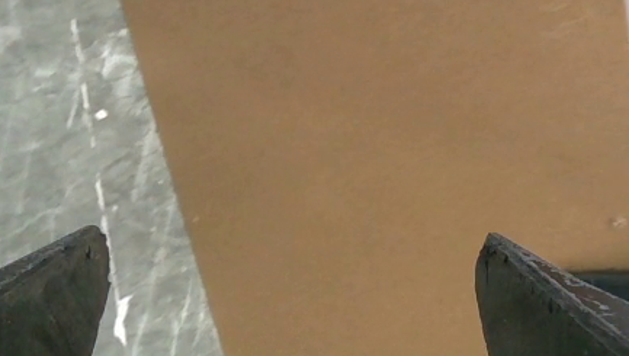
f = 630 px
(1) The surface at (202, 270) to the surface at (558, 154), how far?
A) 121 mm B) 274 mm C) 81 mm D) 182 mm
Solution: B
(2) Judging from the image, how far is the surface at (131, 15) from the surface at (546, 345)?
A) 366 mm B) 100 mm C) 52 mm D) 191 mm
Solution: A
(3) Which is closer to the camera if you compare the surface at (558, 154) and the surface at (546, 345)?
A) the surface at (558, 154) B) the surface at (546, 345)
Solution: B
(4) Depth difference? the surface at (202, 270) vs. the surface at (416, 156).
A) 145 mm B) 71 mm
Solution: A
